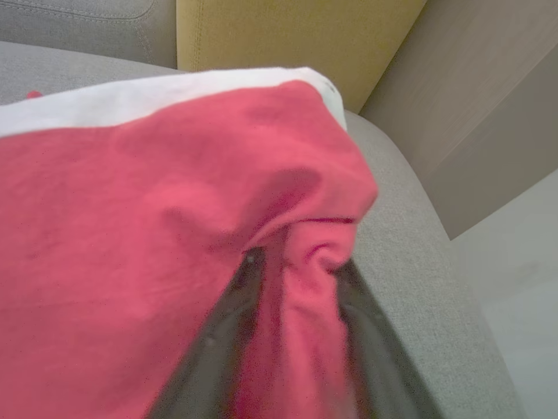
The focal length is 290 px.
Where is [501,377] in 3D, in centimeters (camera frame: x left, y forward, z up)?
(-17.2, 19.8, -12.9)

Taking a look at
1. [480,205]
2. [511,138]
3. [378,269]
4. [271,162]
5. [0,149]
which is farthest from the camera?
[480,205]

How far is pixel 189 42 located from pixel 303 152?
39.7cm

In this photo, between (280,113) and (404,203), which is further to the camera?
(404,203)

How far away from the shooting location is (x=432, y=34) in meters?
0.393

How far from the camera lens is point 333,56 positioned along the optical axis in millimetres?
416

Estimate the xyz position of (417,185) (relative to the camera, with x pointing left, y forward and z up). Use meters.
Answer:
(-0.163, 0.333, 0.028)

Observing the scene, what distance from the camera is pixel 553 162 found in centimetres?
42.1

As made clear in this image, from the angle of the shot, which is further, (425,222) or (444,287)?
(425,222)

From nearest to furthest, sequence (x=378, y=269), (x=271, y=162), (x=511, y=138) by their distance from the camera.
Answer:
(x=271, y=162), (x=378, y=269), (x=511, y=138)

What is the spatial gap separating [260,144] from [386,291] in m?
0.171

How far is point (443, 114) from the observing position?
0.380 meters

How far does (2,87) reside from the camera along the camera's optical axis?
0.722 ft

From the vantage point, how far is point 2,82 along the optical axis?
8.81 inches

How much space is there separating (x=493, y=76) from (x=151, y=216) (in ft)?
1.275

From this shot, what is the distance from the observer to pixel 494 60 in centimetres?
31.8

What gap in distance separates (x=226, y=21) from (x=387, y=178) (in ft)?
0.896

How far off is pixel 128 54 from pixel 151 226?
41.9 cm

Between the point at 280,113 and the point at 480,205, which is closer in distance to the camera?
the point at 280,113

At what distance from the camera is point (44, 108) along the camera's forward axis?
121mm

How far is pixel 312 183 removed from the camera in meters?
0.093

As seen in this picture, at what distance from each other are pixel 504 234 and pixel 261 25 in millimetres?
543

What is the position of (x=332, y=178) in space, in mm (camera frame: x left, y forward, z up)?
(-17, 93, 10)
